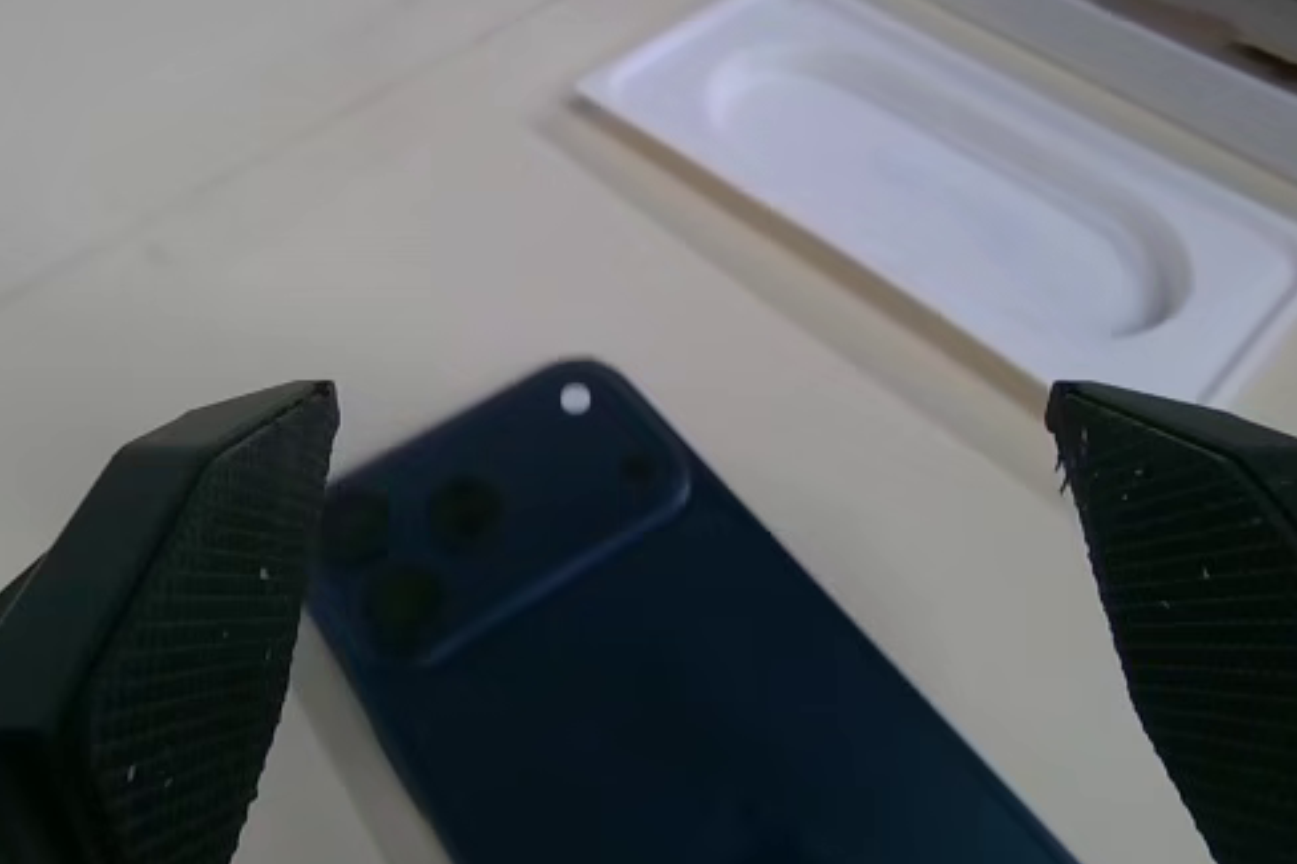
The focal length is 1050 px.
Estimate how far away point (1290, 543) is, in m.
0.07
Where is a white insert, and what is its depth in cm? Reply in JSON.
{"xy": [1098, 264], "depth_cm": 25.1}
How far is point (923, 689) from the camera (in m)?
0.18
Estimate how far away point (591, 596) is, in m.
0.19
